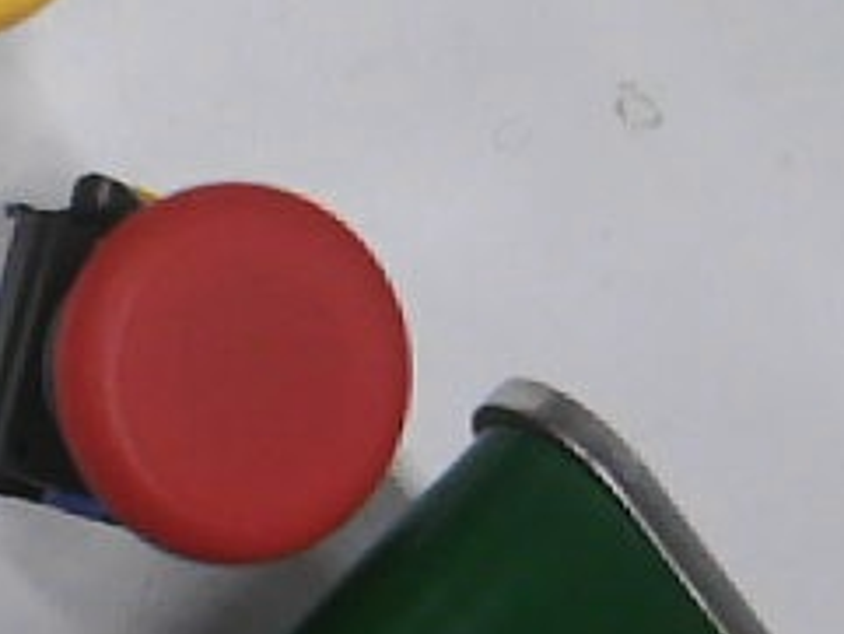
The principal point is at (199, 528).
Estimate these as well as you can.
1. Write the position of the red button relative to the camera as x, y, z, in centimeters, using the axes x right, y up, z backward.
0.3, 1.9, -17.0
